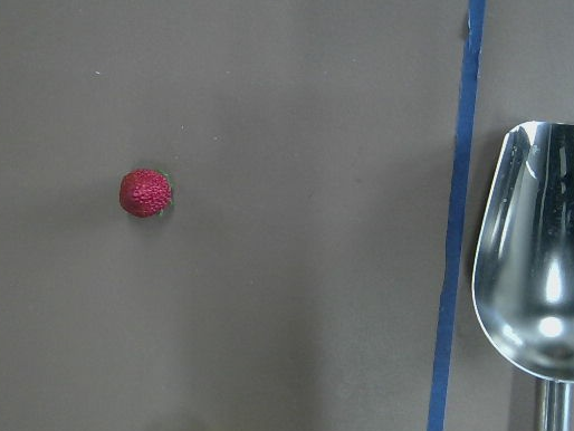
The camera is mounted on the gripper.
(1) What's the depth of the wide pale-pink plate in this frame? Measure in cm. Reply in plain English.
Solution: I can't spot any wide pale-pink plate.
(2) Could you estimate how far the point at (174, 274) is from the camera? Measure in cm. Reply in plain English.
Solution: The camera is 34.7 cm from the point at (174, 274).
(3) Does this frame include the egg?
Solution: no
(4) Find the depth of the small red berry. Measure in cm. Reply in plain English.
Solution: Depth: 32.2 cm.
